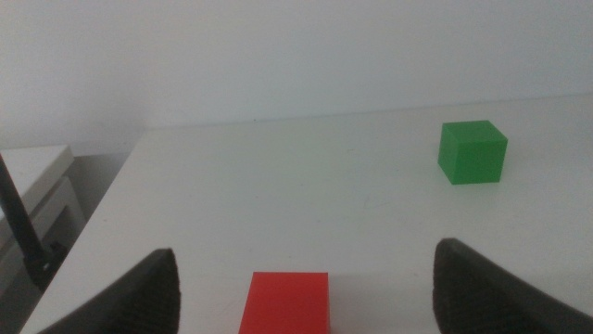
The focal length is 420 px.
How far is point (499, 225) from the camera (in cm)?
39.1
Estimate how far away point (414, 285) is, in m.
0.334
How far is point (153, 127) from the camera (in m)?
0.649
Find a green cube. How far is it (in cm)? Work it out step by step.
Location: (473, 149)
Opposite edges: (439, 152), (504, 152)
Size in the image = 504 - 439 = 65 px
Actual size ≈ 6.8 cm
Depth = focal length × actual size / size in the image = 420 × 6.8 / 65 = 43.9 cm
